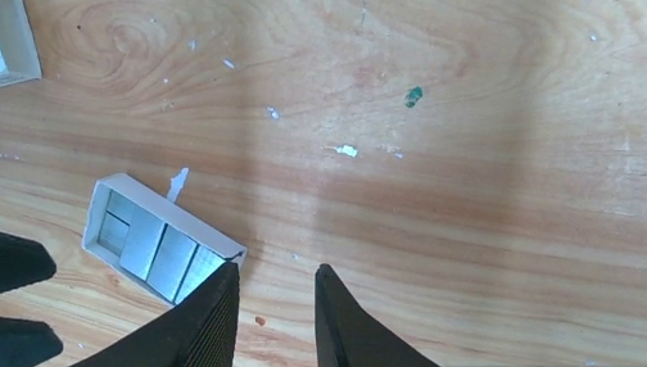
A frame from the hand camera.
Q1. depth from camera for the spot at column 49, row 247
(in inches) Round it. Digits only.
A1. 9

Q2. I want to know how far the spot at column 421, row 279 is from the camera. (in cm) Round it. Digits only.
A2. 17

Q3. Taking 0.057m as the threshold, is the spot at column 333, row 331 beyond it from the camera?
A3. yes

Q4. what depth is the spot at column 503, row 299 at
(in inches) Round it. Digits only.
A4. 6

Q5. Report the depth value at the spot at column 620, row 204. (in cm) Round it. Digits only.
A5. 14

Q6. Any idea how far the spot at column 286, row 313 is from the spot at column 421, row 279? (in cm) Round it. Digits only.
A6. 5

